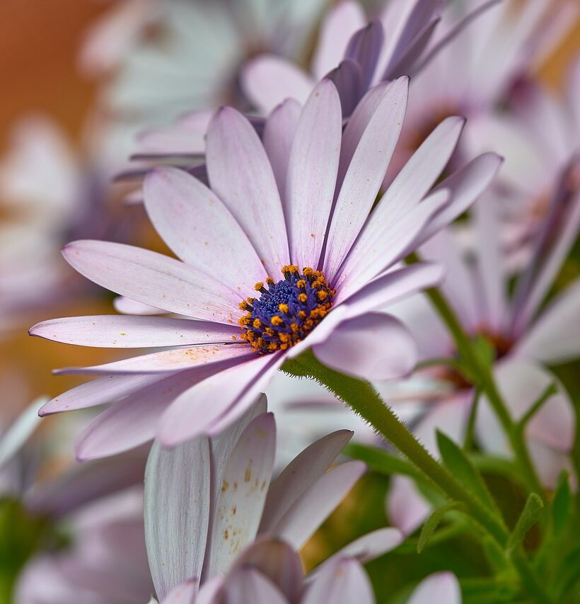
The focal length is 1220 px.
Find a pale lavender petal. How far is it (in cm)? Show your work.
Position in the image: (134, 331)
Edge pixels: (30, 329), (238, 333)
Size in pixels = sqrt((238 - 30)^2 + (333 - 329)^2) = 208 px
Physical size ≈ 2.5 cm
Distance from the camera = focal length * physical size / size in pixels = 1220 * 2.5 / 208 = 14.7 cm
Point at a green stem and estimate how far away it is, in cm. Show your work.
Position in the image: (412, 451)
Edge pixels: (303, 353), (547, 597)
Size in pixels = sqrt((547 - 303)^2 + (597 - 353)^2) = 345 px
Physical size ≈ 4.1 cm
Distance from the camera = focal length * physical size / size in pixels = 1220 * 4.1 / 345 = 14.5 cm
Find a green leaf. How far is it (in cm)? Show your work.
Position in the image: (464, 470)
Edge pixels: (437, 430), (497, 513)
Size in pixels = sqrt((497 - 437)^2 + (513 - 430)^2) = 102 px
Physical size ≈ 1.3 cm
Distance from the camera = focal length * physical size / size in pixels = 1220 * 1.3 / 102 = 15.5 cm
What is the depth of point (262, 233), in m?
0.158
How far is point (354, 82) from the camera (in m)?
0.159
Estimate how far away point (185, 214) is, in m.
0.156
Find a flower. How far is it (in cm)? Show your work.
Position in the image: (264, 265)
Edge pixels: (41, 411), (462, 120)
Size in pixels = sqrt((462 - 41)^2 + (411 - 120)^2) = 512 px
Physical size ≈ 6.2 cm
Distance from the camera = focal length * physical size / size in pixels = 1220 * 6.2 / 512 = 14.8 cm
